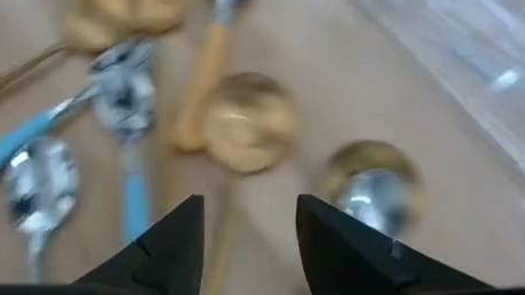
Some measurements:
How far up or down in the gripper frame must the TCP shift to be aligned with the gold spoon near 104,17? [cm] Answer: 5.0 centimetres up
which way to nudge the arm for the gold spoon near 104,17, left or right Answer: Left
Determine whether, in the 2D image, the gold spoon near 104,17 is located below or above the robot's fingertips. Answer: Above
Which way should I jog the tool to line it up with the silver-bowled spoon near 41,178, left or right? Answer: Left
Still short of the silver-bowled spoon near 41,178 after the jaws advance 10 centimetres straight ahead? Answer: No
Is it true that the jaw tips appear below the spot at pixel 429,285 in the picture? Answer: No
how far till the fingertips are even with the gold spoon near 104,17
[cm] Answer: 12.6 centimetres
